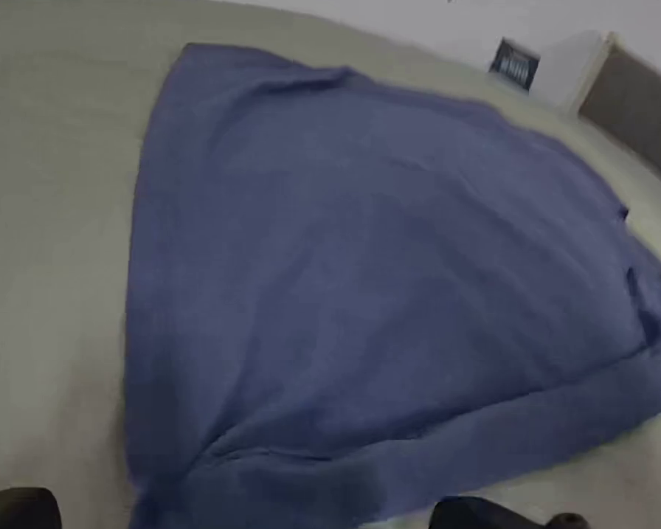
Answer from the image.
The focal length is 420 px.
Depth reading at the spot at 172,291 (mm)? Number only.
182
Find which of the spot at 226,305 and the spot at 250,107 lies farther from the camera.
spot at 250,107
Which is closest to the camera between the spot at 237,356 and the spot at 535,49?
spot at 237,356
Report the depth value at the spot at 198,164. I need it in mm. Number only.
257
Depth to the spot at 49,464, please. I need it in mm. Number only.
111
